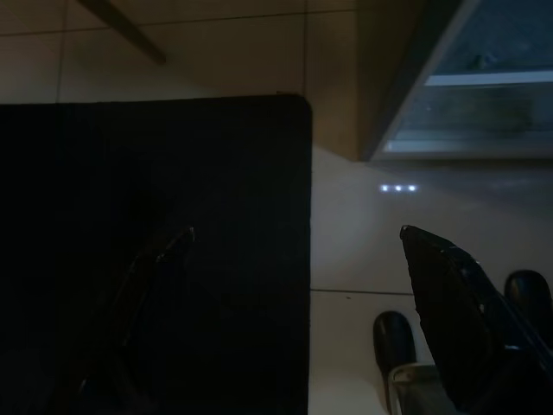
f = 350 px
What is the depth value of the spot at column 24, row 63, in meters? Leave out the unit.
0.831
Say the depth of the spot at column 509, row 342. Use meters. Leave out the unit.
0.064
Of the spot at column 394, row 98 and the spot at column 395, row 360, which has the smaller depth?
spot at column 394, row 98
What's the spatial distance between the spot at column 509, row 342 and the spot at column 464, row 326, in meters? Leave out the unit.
0.011
Which has the lower depth value, the spot at column 323, row 190 or the spot at column 464, row 326?
spot at column 464, row 326
